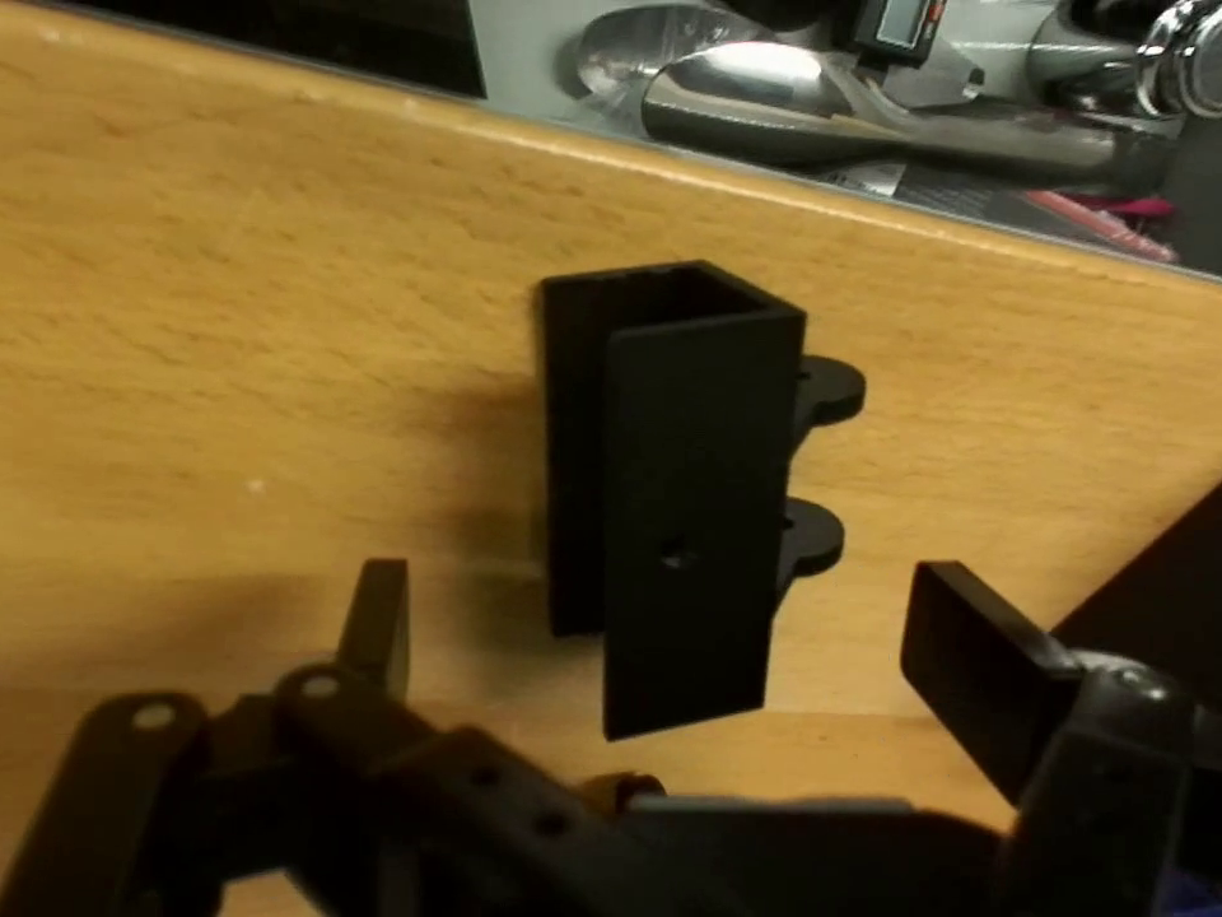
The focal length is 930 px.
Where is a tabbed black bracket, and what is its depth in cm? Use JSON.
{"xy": [688, 392], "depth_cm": 13.9}
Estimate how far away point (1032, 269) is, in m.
0.186
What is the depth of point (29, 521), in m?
0.159
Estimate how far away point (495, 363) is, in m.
0.167
